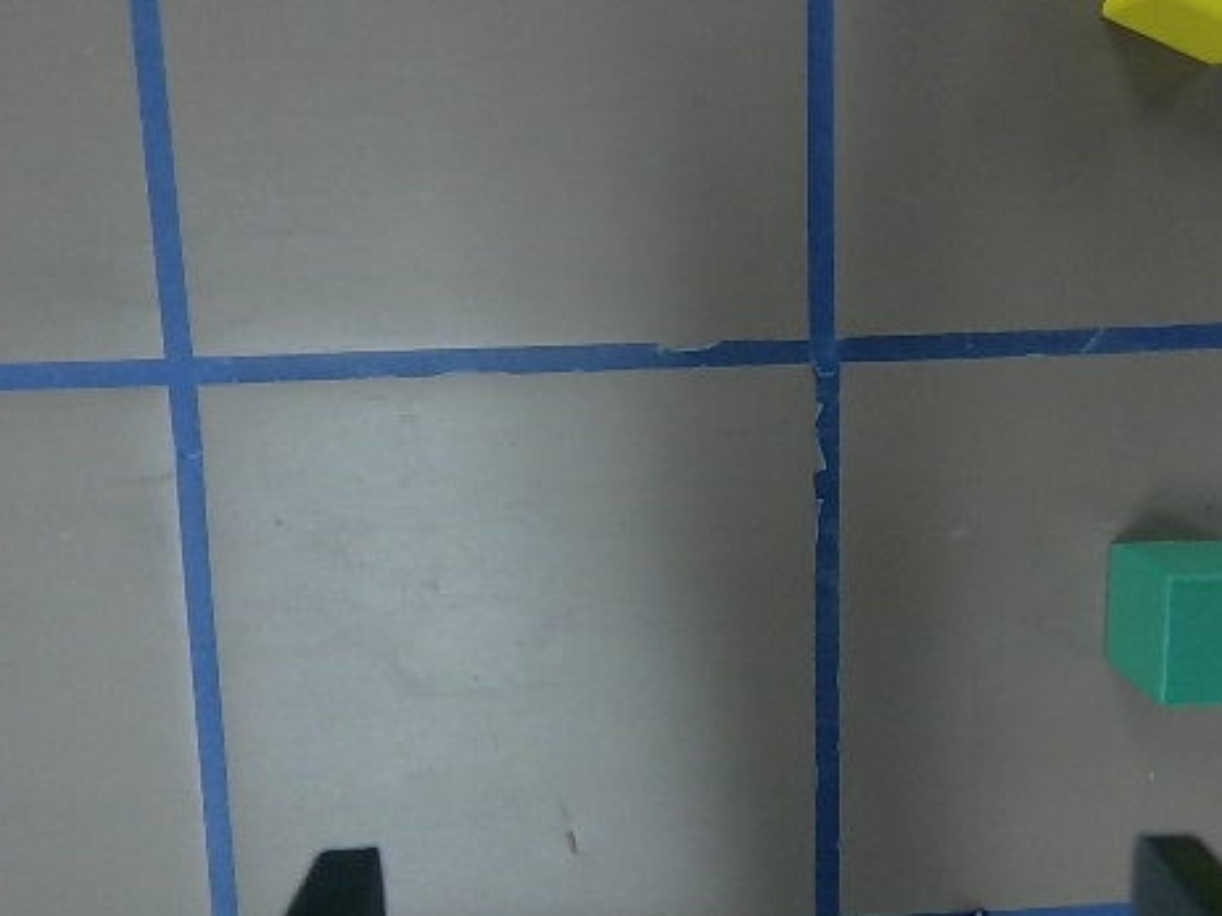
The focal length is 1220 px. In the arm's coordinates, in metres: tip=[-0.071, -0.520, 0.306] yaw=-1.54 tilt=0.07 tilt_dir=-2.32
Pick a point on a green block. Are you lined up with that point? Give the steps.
Green block: at (1202, 611)
Going straight down, the gripper lands at: (646, 454)
Error right in the picture ≈ 0.196 m
Error up in the picture ≈ -0.052 m
Picture right, in the arm's axes = (cos(yaw), sin(yaw)) = (cos(-1.54), sin(-1.54)) = (0.031, -1.000)
Picture up, in the arm's axes = (-sin(yaw), cos(yaw)) = (1.000, 0.031)
Move = error right · picture right + error up · picture up = 0.196 · (0.031, -1.000) + (-0.052) · (1.000, 0.031) = (-0.046, -0.198) m
Target = tip + move = (-0.071, -0.520) + (-0.046, -0.198) = (-0.117, -0.718) m
Distance to move = √((-0.046)² + (-0.198)²) = 0.203 m
Lined up (within 0.02 m)? 0.203 ≥ 0.02, so no
